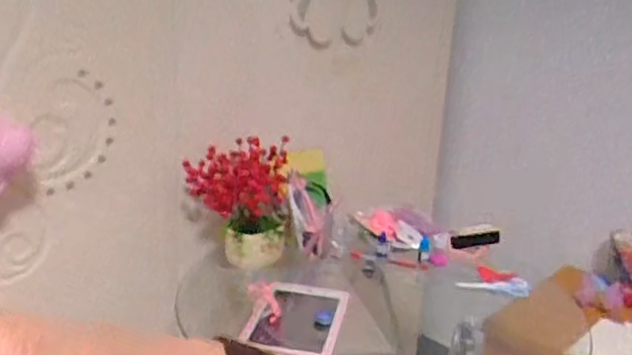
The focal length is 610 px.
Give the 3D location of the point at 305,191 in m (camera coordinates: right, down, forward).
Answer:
(-0.021, 0.028, 1.204)

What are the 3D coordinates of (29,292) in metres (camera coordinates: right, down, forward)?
(-0.475, 0.190, 1.007)

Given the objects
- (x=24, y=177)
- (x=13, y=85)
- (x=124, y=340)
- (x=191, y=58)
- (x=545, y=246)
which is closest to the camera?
(x=124, y=340)

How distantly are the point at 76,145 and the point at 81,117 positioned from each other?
74 millimetres

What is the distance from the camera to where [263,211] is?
118.0 centimetres

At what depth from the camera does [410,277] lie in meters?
1.164

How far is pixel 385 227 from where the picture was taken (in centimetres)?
123.3

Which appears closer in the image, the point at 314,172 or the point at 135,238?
the point at 135,238

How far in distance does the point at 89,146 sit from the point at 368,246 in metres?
0.548

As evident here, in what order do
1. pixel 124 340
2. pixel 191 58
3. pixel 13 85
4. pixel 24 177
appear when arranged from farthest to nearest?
pixel 191 58 > pixel 13 85 > pixel 24 177 > pixel 124 340

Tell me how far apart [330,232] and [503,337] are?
393mm

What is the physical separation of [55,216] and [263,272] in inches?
14.77

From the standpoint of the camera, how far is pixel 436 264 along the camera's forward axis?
3.815 ft

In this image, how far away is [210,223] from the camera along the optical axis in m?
1.186

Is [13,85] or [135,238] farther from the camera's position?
[135,238]

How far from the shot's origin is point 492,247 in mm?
1169

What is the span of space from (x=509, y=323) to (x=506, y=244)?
16.0cm

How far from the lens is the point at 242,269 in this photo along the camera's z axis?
1132 mm

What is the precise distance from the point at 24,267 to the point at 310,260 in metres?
0.493

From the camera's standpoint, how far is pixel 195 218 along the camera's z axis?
1183 millimetres

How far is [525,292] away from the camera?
1072mm

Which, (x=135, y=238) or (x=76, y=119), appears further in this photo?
(x=135, y=238)

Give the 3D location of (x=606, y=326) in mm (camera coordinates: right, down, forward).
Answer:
(566, 292, 1185)
